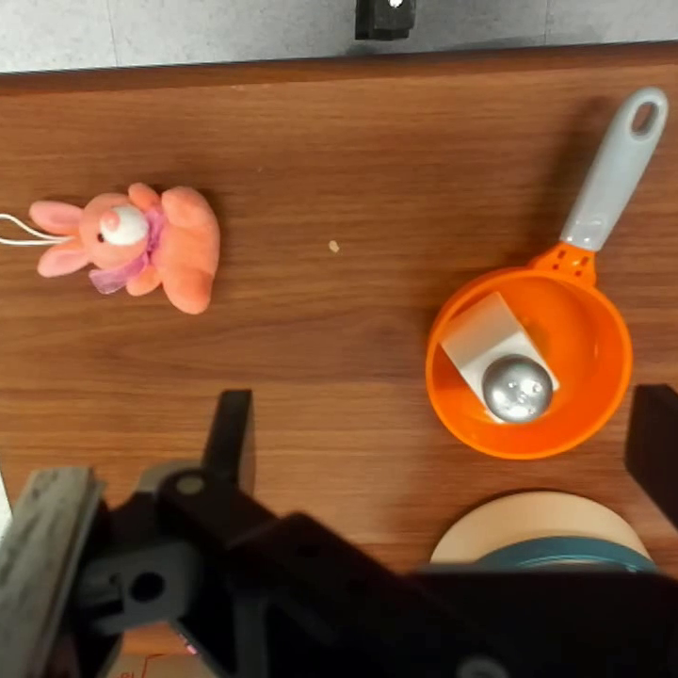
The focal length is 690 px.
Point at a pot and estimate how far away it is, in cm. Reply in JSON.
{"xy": [537, 519], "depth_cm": 34.7}
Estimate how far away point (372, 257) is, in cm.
31.1
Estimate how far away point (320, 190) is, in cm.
29.9
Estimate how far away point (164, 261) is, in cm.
29.0
